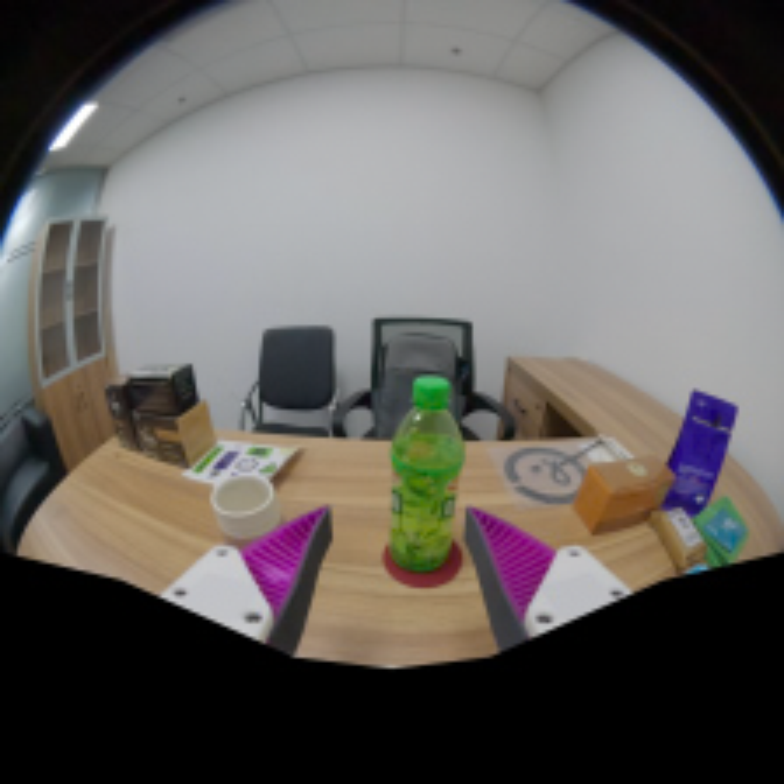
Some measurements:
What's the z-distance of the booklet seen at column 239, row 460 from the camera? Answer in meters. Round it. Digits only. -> 0.47
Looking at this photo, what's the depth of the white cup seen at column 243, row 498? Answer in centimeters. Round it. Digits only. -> 31
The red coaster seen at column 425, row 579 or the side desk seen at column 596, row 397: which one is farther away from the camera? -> side desk
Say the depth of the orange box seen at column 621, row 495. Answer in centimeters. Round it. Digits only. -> 27
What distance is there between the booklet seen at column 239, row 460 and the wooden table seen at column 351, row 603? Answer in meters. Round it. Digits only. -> 0.34
